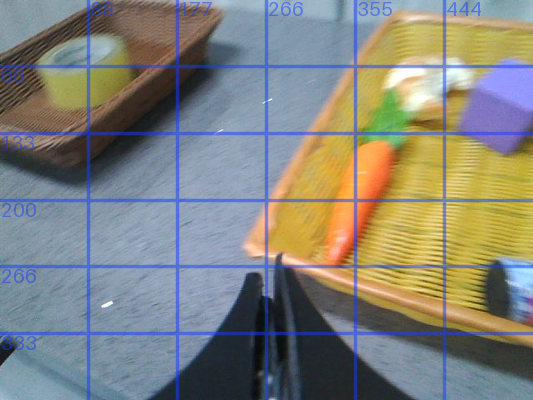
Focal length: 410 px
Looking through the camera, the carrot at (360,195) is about 36 centimeters away.
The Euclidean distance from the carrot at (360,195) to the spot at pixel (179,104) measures 31 centimeters.
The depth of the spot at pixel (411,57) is 46 centimeters.
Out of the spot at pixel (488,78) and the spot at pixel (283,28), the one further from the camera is the spot at pixel (283,28).
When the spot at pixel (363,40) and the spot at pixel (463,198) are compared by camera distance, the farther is the spot at pixel (363,40).
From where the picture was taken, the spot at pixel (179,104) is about 56 centimeters away.
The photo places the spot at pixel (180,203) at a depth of 42 centimeters.
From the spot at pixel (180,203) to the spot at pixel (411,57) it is 30 centimeters.
